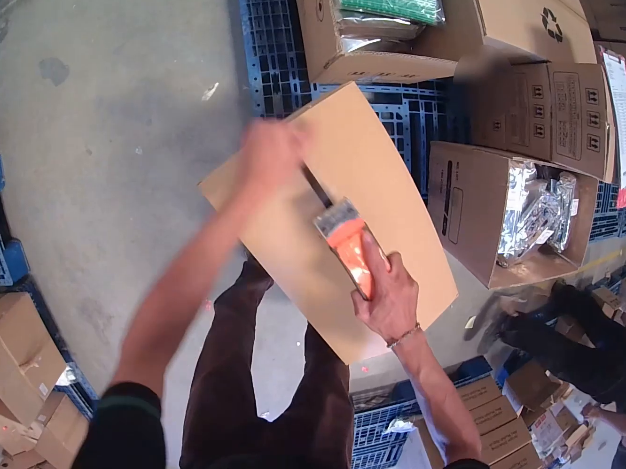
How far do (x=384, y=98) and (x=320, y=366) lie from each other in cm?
90.4

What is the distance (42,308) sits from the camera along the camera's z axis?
1.008 meters

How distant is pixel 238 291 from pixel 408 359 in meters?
0.551

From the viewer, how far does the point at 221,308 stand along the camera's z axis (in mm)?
723

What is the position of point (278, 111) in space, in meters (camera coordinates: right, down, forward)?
(-0.090, -0.356, 0.776)

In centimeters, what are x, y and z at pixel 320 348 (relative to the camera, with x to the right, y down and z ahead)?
(3.0, 34.1, 82.6)

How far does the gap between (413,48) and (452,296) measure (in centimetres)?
67.3

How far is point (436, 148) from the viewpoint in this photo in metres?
0.832

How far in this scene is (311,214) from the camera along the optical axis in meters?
0.441

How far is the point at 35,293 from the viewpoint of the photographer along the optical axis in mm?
964

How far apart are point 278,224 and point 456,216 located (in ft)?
1.800

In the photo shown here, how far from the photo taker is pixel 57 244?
92.5 cm

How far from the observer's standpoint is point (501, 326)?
125.9cm

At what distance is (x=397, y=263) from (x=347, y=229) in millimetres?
88

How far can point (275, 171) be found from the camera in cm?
34.6

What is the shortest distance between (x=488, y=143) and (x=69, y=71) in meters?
1.581

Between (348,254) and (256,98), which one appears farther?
(256,98)

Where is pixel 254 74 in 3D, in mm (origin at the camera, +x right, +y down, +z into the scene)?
(-149, -460, 722)

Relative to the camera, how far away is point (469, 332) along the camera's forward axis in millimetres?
1429
